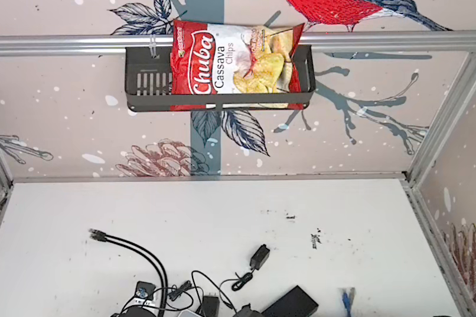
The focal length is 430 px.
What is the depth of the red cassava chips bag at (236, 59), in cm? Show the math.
Actual span ≈ 13.9 cm
Opposite edges: (236, 94), (237, 24)
Apparent span = √((237 − 236)² + (94 − 24)²) = 70 px
Depth = focal length × actual span / apparent span = 430 × 13.9 / 70 = 85.4 cm
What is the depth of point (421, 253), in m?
1.089
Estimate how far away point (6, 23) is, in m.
0.938
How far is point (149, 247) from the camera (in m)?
1.085
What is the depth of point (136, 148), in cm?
122.8
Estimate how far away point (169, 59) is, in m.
0.917
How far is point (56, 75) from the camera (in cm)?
106.4
